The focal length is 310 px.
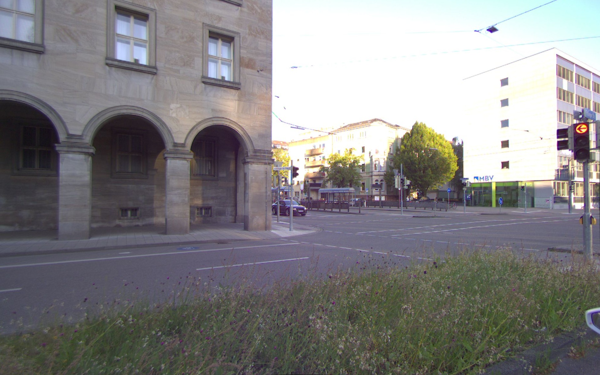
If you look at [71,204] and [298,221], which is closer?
[71,204]

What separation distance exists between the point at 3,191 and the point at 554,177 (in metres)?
51.9

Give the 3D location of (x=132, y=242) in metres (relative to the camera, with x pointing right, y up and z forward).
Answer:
(-5.94, -1.79, 10.76)

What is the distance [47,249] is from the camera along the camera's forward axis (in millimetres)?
9584

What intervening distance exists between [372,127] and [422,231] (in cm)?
5244

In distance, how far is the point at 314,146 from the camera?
73558 millimetres

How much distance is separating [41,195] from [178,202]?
6215 mm

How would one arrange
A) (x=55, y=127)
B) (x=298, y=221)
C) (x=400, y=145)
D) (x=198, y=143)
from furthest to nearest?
(x=400, y=145) > (x=298, y=221) > (x=198, y=143) > (x=55, y=127)

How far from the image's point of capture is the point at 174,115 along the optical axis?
43.1ft

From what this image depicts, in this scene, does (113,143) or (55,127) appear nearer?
(55,127)

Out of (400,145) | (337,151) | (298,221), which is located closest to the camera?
(298,221)

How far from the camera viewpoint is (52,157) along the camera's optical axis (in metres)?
13.7

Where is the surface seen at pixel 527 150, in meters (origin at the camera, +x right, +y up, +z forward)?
(35.01, 5.81, 47.71)

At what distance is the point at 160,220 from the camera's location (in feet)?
52.3

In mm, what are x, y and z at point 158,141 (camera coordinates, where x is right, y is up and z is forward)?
(-7471, 2387, 15950)

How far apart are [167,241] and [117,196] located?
5.72 m

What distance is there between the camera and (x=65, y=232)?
1121 cm

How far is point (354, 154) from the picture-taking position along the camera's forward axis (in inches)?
2403

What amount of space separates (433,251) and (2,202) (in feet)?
55.5

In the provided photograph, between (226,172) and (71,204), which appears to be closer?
(71,204)

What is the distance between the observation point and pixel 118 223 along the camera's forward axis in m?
14.9

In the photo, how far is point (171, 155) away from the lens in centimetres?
1302

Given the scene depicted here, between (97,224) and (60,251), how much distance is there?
5468mm
